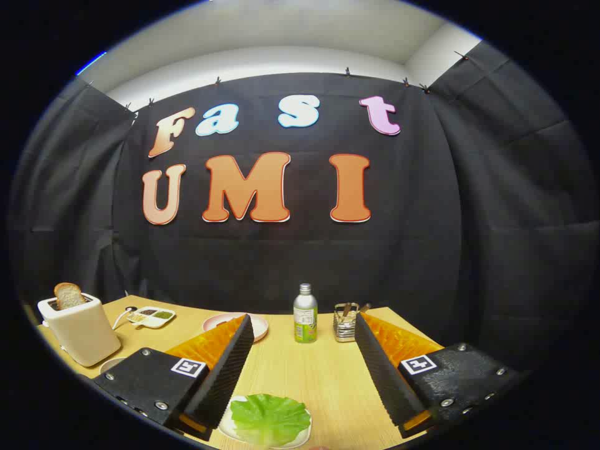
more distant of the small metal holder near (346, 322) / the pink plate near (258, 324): the pink plate
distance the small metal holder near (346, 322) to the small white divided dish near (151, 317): 62.9 centimetres
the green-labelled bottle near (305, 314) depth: 45.4 centimetres
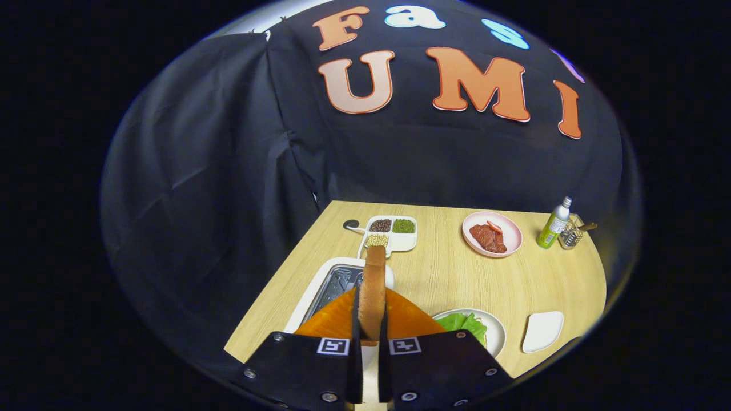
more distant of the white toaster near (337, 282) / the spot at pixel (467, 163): the spot at pixel (467, 163)
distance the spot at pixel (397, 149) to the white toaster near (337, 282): 62.7 centimetres
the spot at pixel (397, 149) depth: 71.2 centimetres
